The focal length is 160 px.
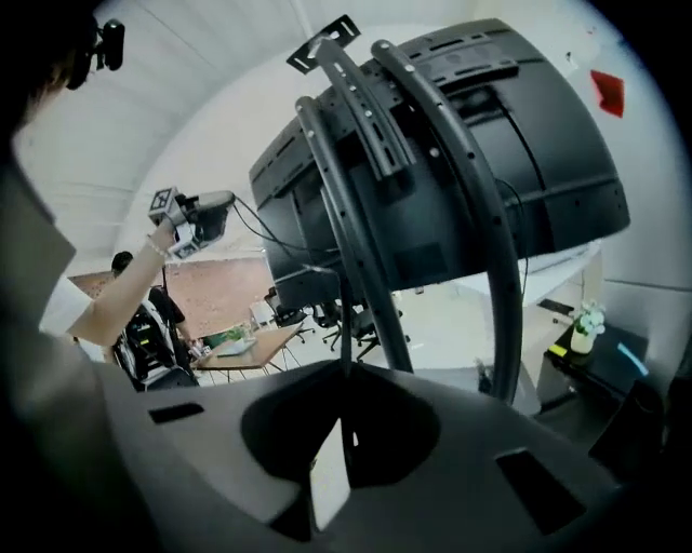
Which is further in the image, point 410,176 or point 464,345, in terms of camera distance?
point 464,345

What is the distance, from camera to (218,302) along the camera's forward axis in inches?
136.11

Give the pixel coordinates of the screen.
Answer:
[520,142]

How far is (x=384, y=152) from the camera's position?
249 mm

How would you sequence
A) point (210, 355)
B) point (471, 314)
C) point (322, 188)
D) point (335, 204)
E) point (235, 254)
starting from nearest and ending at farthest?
point (335, 204) < point (322, 188) < point (210, 355) < point (471, 314) < point (235, 254)

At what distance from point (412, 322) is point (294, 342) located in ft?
6.829

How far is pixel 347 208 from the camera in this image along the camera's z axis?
0.270 metres

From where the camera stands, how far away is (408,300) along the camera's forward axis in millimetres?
3057

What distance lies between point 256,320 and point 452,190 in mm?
4887

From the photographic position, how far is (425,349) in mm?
1510

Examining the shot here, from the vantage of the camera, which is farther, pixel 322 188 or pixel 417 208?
pixel 322 188

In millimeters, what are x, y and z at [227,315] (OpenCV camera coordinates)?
(-2986, 1040, 3555)

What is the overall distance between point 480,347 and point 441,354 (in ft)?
1.223

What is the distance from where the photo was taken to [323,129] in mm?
266

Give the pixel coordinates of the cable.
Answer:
(344, 314)

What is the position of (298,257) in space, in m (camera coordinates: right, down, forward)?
(-0.158, -0.060, 0.543)

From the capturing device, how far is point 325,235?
464mm

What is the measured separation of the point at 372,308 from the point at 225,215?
0.384 metres

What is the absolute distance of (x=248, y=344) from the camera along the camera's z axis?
1120mm
